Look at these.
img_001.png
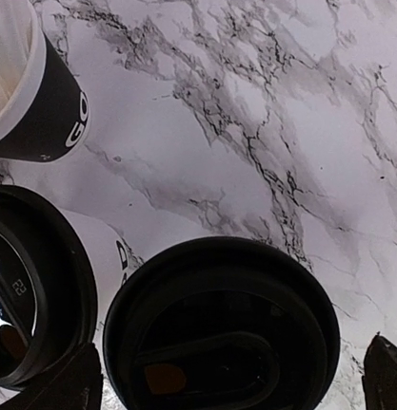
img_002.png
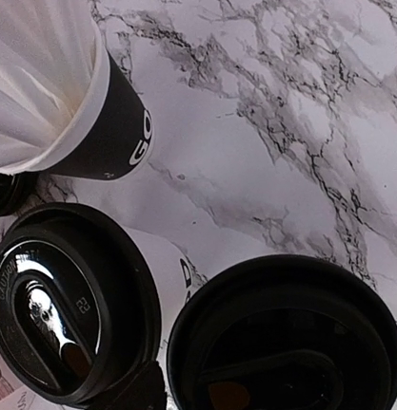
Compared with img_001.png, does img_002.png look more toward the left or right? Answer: Left
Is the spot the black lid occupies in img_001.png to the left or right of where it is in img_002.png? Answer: Left
